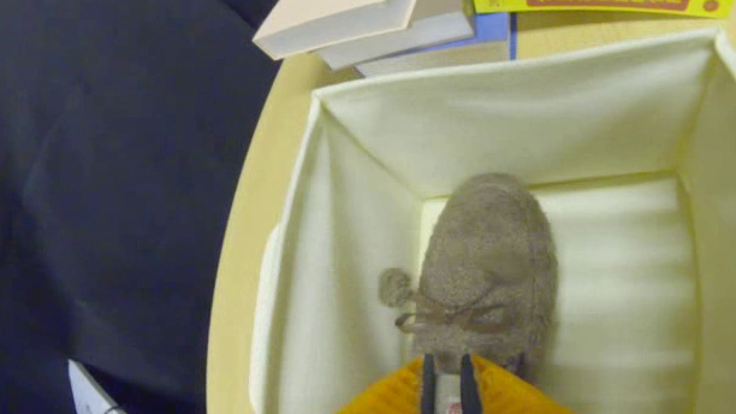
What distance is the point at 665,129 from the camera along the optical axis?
0.15 metres

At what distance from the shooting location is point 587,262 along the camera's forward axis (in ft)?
0.69

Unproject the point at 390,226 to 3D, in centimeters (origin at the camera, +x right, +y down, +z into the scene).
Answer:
(1.3, 1.4, 23.4)

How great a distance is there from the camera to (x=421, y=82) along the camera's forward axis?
0.509 ft

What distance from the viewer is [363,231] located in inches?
8.18

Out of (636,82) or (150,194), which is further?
(150,194)

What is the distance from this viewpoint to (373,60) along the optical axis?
36.0cm

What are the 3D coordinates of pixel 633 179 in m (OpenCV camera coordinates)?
(0.172, -0.019, 0.210)

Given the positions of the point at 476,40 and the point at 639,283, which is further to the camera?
the point at 476,40

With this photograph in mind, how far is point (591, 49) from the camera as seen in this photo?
0.12 meters

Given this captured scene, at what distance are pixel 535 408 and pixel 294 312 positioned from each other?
0.10 metres

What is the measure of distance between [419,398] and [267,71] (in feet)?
2.87

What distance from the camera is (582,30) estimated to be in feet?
0.95

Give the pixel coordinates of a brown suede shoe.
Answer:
(487, 260)

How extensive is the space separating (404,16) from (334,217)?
8.88 inches

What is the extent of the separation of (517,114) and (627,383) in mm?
192

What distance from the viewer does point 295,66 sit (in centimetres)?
48.5

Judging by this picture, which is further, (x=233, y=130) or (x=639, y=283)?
(x=233, y=130)
